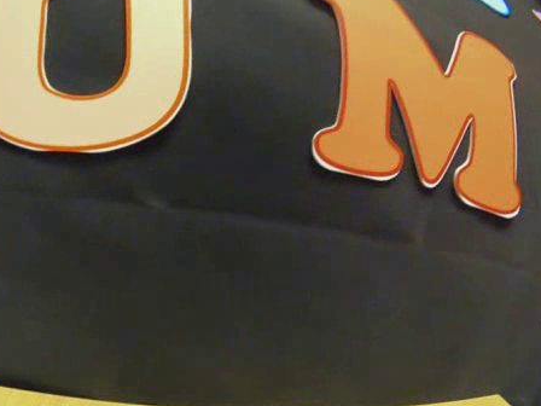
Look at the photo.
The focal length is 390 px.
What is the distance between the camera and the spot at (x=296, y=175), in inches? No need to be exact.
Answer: 18
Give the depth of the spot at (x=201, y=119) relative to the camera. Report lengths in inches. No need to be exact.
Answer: 16
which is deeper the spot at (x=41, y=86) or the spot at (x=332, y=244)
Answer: spot at (x=332, y=244)
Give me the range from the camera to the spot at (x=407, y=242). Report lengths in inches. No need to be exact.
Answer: 19
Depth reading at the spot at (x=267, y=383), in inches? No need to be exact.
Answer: 20
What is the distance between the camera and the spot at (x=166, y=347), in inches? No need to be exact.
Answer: 17
